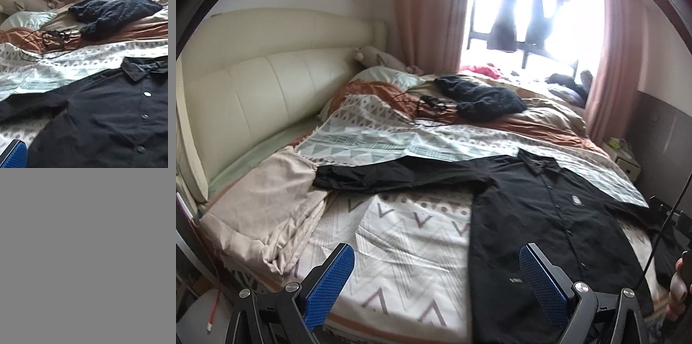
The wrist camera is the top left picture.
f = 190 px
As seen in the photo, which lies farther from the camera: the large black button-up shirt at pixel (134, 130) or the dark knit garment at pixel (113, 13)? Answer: My answer is the dark knit garment.
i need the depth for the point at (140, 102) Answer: That's 47.9cm.
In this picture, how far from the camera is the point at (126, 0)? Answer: 107.7cm, roughly.
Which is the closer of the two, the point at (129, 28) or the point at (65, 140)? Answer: The point at (65, 140) is closest.
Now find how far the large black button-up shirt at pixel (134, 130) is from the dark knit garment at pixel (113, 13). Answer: That's roughly 78.0cm.
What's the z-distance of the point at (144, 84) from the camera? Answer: 54.6cm or so.
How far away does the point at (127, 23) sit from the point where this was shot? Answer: Roughly 95.8cm.
